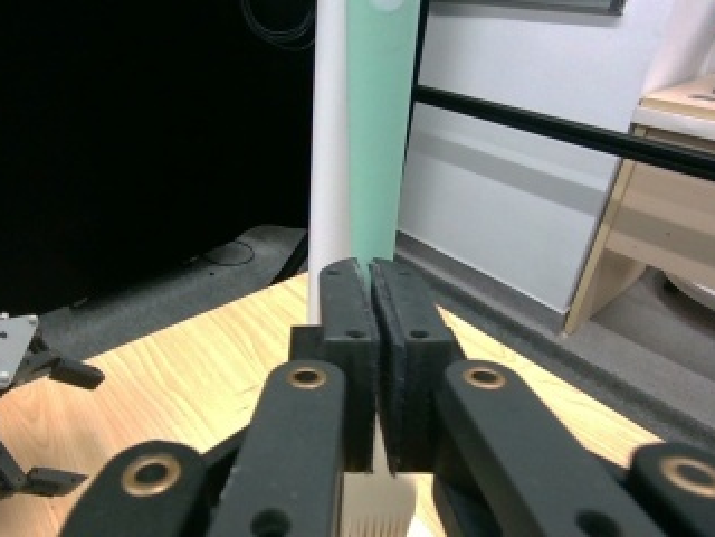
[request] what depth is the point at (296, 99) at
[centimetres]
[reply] Around 171.0 cm.
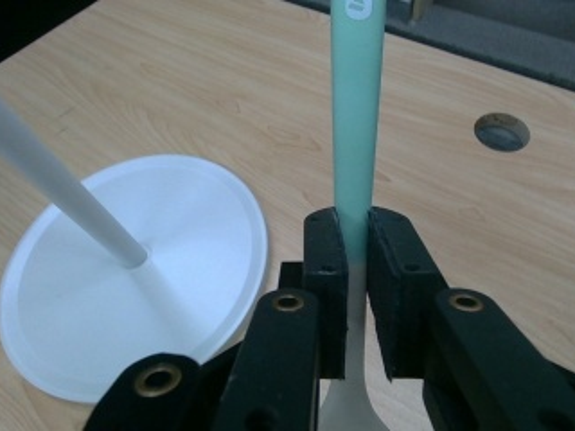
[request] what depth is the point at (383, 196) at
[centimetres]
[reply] Around 32.6 cm.
